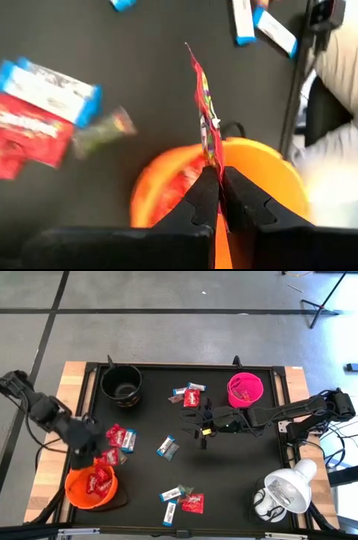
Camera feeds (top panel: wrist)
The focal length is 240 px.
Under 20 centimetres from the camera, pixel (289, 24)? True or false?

False.

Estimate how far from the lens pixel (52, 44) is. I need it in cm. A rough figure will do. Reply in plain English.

Pixel (52, 44) sits 28 centimetres from the camera.

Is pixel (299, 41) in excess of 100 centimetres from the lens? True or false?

False.

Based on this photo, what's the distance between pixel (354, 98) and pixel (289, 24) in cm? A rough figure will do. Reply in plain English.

The distance separating pixel (354, 98) and pixel (289, 24) is roughly 26 centimetres.

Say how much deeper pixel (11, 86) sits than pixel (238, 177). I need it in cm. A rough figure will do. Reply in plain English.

Relative to pixel (238, 177), pixel (11, 86) is further back by 17 centimetres.

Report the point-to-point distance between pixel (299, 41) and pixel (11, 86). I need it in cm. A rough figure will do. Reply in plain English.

distance from pixel (299, 41) to pixel (11, 86) is roughly 43 centimetres

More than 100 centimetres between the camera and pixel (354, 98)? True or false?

False.

